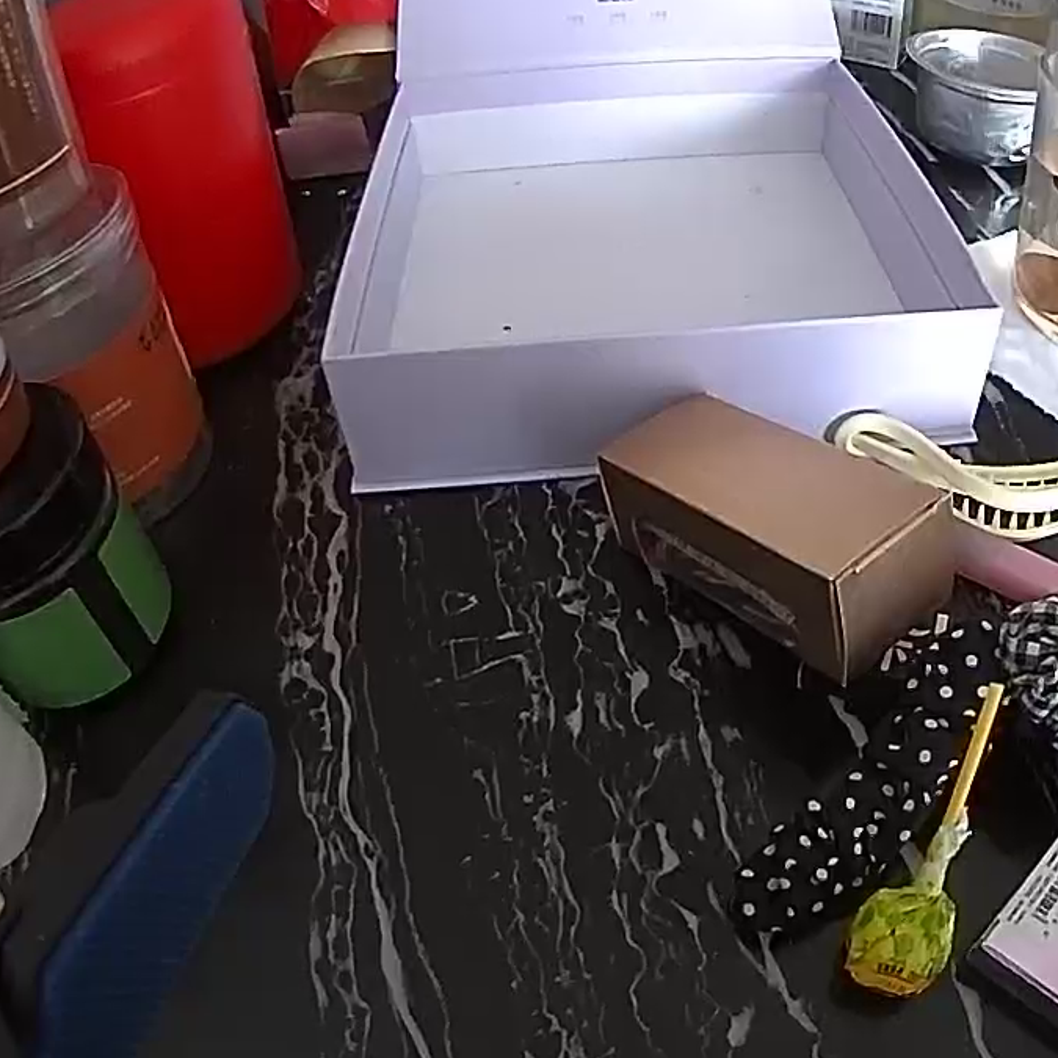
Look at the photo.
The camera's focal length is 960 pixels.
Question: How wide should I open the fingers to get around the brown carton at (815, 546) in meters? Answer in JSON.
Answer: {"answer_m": 0.052}

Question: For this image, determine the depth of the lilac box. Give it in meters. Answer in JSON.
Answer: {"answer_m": 0.463}

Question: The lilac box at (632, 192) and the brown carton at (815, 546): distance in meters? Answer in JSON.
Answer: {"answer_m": 0.279}

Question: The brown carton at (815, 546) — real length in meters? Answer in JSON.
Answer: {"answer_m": 0.106}

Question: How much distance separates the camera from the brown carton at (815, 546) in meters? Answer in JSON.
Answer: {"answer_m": 0.229}

